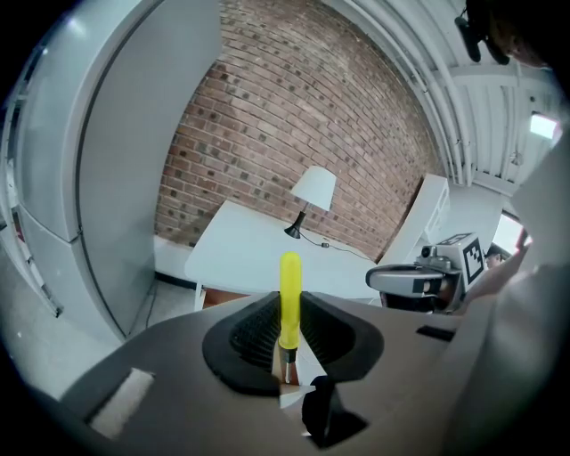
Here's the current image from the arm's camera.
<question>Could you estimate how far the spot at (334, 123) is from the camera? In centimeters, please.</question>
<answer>72.7</answer>
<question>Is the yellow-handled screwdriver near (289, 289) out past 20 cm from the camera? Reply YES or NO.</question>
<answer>NO</answer>
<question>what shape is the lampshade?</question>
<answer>It's a tapered cone with the top cut off, wider at the bottom.</answer>
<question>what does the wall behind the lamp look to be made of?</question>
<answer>It looks like it's made of brick.</answer>
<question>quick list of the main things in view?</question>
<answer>screwdriver, gripper, lamp, white table, brick wall, grey cabinet or fridge</answer>
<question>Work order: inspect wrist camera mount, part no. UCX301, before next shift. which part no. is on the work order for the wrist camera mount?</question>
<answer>The part number is UCX301.</answer>
